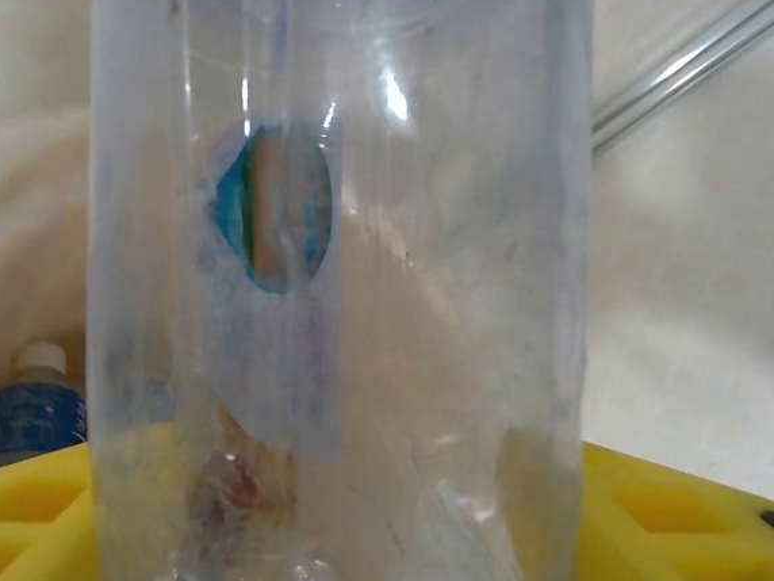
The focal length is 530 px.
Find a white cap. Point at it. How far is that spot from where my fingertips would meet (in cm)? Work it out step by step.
Where the fingertips would meet: at (344, 452), depth ≈ 9.5 cm
White cap: at (41, 354), depth ≈ 34.2 cm
Ahead = object depth - fingertip depth = 34.2 - 9.5 = 24.7 cm
Right of the fingertips ≈ -19.5 cm
Down from the fingertips ≈ 1.4 cm
Straight-line distance = sqrt(ahead^2 + right^2 + down^2) = sqrt(24.7^2 + (-19.5)^2 + 1.4^2) = 31.5 cm
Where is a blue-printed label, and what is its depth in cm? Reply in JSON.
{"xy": [33, 417], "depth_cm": 30.8}
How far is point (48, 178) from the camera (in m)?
0.202
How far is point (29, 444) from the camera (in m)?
0.295
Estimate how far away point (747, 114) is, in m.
0.512
